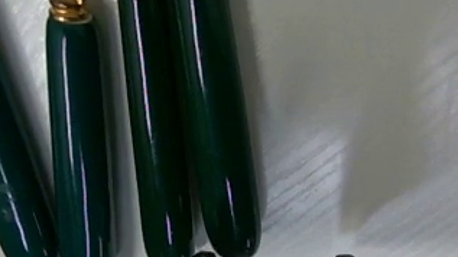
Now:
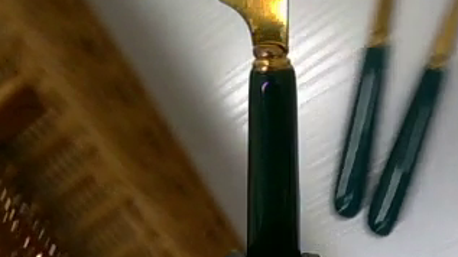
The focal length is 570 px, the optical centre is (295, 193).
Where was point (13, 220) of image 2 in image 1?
out of view
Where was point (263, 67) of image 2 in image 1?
moved
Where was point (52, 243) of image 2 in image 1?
out of view
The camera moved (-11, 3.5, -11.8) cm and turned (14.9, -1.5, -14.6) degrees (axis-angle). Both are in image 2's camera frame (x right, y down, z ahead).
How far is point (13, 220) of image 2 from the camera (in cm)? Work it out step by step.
Match in image 1: out of view, so can't triangulate
Depth by eye ≈ 29.5 cm
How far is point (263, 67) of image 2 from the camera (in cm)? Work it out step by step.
Match in image 1: it moved, so can't triangulate
Depth by eye ≈ 12.0 cm
